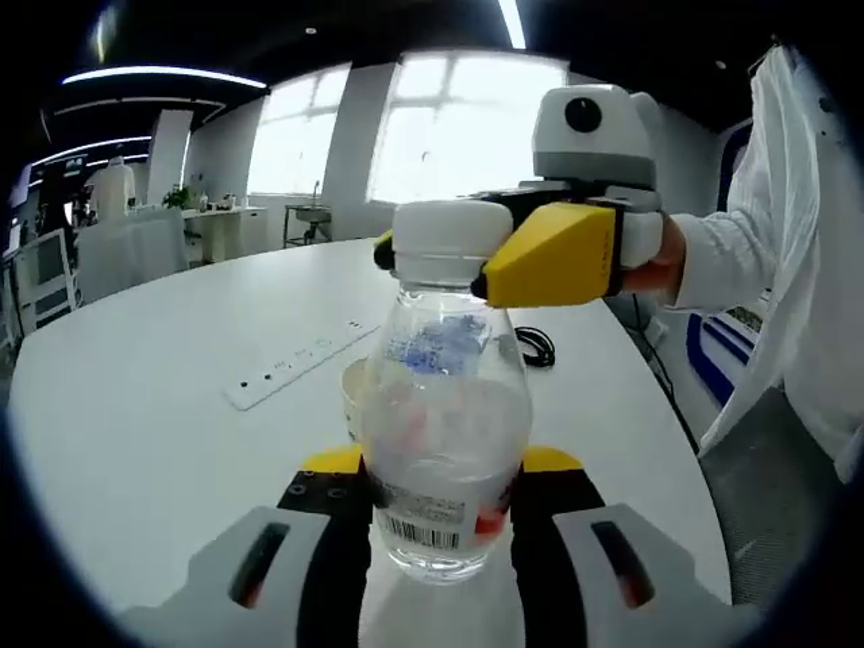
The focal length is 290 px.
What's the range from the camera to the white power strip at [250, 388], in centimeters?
about 27 cm
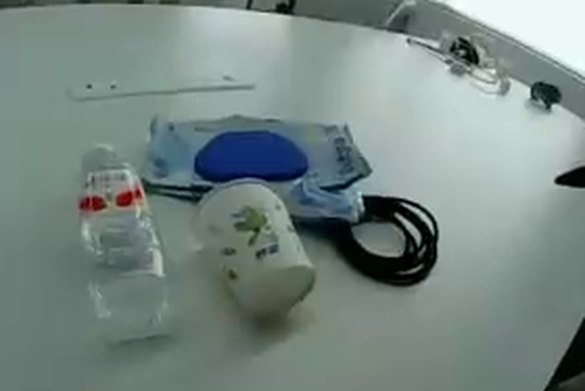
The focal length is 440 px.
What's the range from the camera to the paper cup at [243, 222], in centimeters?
about 29 cm
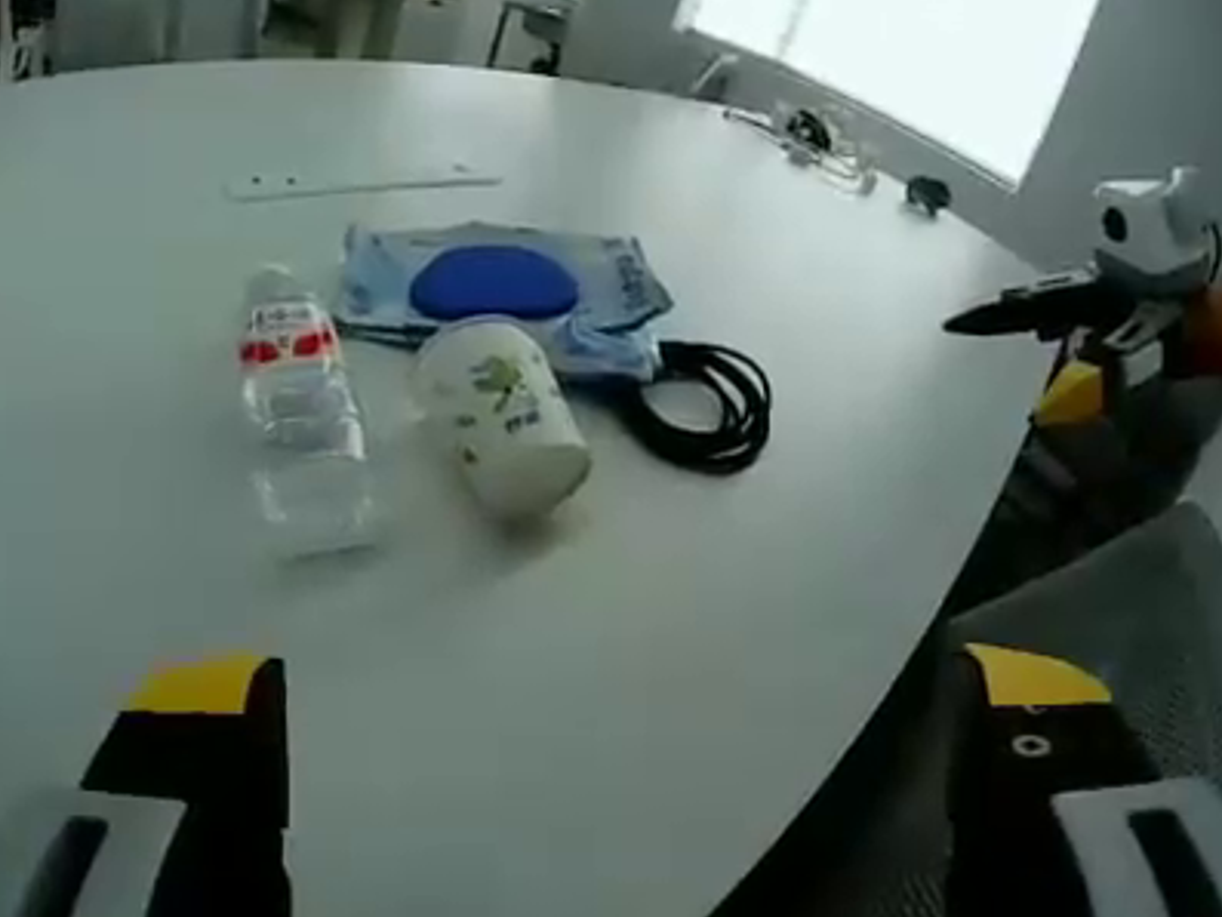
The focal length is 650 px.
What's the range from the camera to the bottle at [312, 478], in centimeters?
about 24 cm
